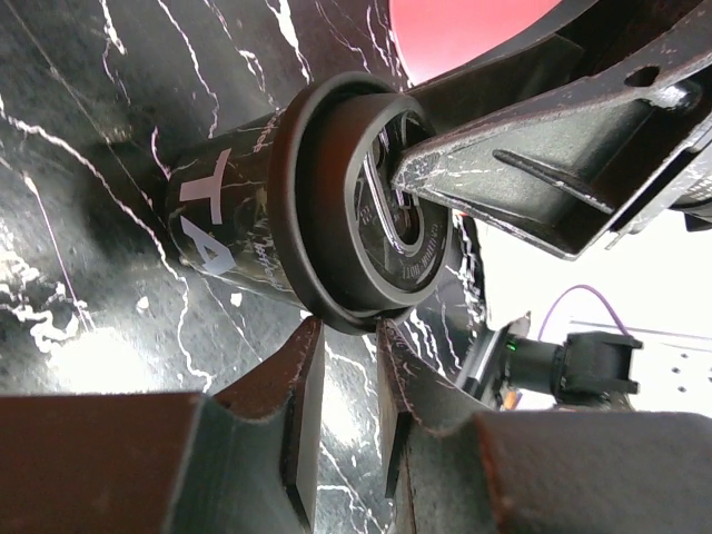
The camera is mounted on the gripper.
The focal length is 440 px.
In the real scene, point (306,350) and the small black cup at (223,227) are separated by 6.5 cm, point to point.
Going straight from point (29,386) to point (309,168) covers 13.0 cm.
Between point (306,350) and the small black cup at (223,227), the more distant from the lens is the small black cup at (223,227).
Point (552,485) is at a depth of 3.0 cm.
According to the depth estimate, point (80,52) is 16.1 cm from the camera.
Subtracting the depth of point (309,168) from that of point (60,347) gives 3.6 cm.
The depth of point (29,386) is 15.5 cm.
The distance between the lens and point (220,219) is 15.0 cm.
